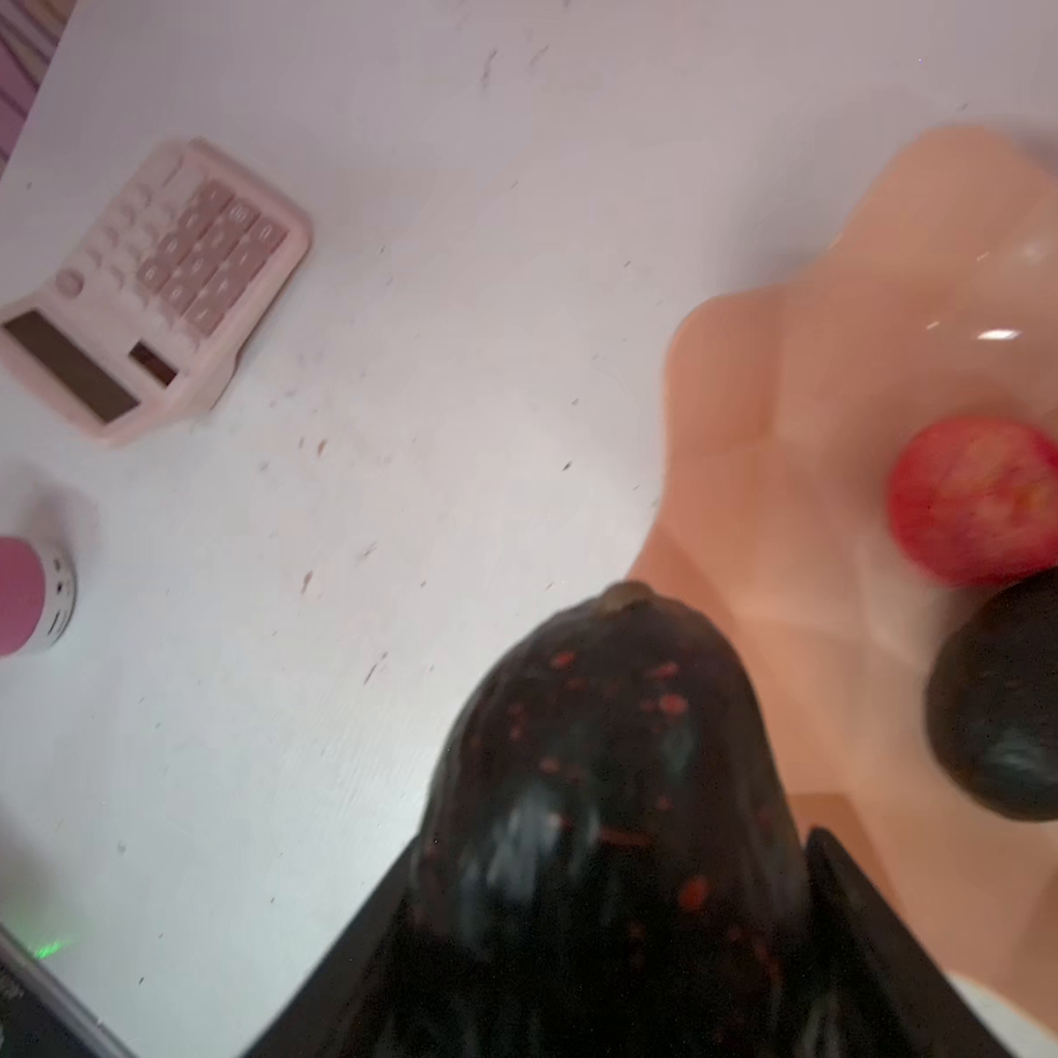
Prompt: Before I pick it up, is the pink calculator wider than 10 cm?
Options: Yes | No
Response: Yes

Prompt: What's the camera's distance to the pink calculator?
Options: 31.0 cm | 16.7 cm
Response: 31.0 cm

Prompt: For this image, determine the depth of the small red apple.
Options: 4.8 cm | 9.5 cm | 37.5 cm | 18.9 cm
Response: 18.9 cm

